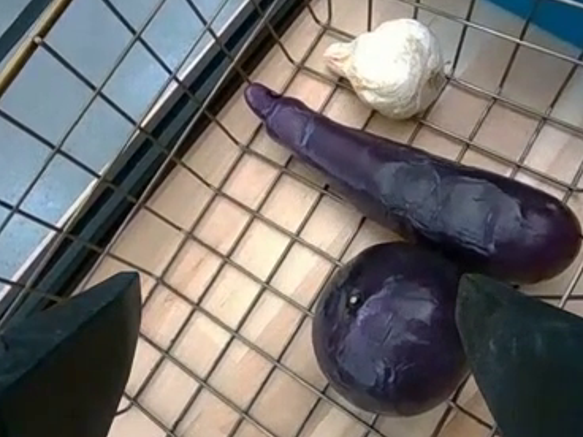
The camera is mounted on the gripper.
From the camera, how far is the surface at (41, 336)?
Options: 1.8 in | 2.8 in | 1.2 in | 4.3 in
2.8 in
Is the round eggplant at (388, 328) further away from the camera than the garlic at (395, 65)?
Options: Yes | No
No
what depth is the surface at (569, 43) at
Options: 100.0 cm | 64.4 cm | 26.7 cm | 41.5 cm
26.7 cm
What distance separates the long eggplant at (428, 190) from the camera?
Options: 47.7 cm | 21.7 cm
21.7 cm
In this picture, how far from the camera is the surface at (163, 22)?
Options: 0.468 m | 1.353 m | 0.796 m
1.353 m
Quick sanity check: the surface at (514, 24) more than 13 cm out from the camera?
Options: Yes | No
Yes
